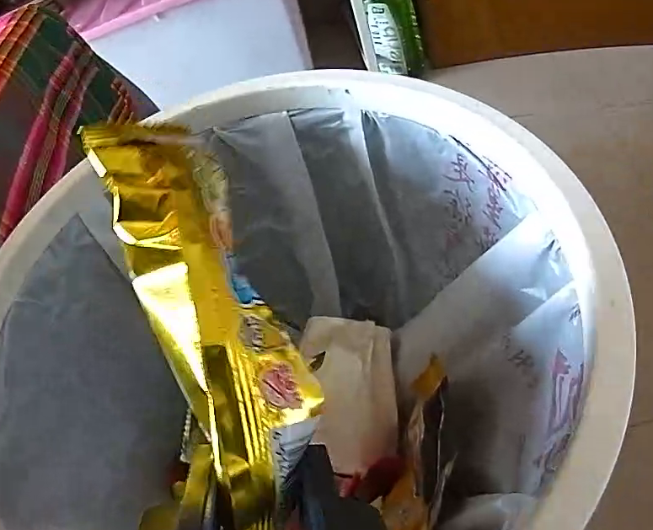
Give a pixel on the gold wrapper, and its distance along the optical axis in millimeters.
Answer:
(224, 357), 99 millimeters

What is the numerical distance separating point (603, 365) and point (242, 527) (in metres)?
0.097

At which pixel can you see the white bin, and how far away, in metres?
(607, 307), 0.128 metres

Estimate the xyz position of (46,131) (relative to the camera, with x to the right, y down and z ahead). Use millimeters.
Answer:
(-191, -100, 318)

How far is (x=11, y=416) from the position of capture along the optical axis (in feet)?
0.550

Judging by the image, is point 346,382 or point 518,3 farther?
point 518,3

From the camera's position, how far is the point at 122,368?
245 millimetres

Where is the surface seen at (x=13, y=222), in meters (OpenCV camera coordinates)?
(-0.168, -0.028, 0.245)

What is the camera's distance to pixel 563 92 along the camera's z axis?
3.042 ft

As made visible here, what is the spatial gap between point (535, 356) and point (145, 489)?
181 mm

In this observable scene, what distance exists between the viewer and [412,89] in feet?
0.675

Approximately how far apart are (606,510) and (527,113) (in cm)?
70.1

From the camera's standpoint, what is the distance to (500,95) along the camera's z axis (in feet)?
3.113

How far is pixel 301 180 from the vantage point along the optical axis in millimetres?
256

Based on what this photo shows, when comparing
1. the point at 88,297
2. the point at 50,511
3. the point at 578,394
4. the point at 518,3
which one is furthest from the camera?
the point at 518,3

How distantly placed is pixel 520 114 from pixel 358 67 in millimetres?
361

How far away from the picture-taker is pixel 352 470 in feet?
0.792

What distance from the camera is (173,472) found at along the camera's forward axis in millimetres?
241

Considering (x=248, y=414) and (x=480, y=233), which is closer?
(x=248, y=414)
